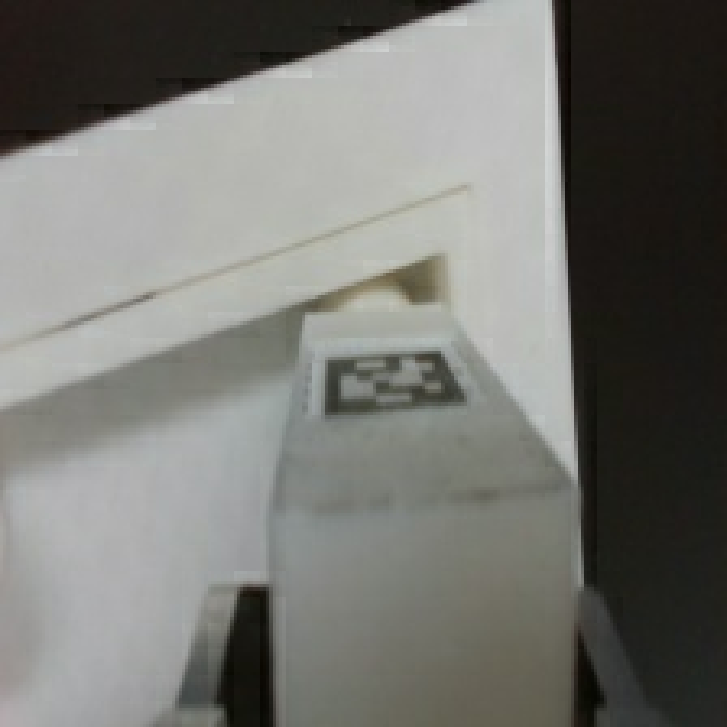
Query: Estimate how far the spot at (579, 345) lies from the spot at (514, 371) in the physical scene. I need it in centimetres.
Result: 4.1 centimetres
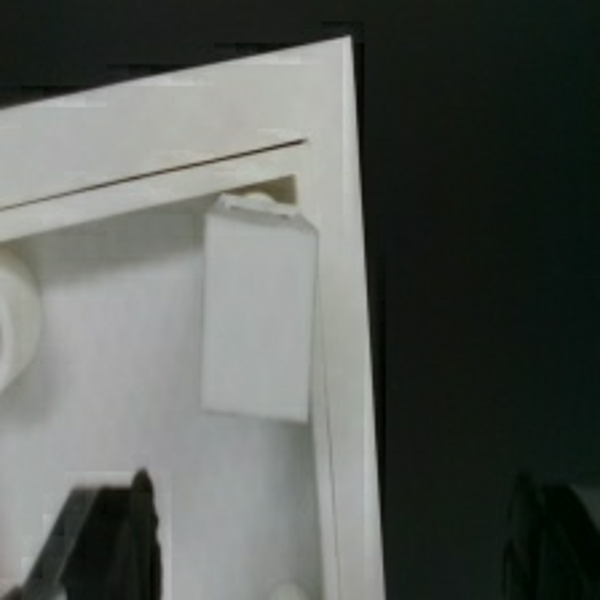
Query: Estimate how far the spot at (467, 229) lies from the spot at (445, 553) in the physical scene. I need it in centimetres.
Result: 10.1 centimetres
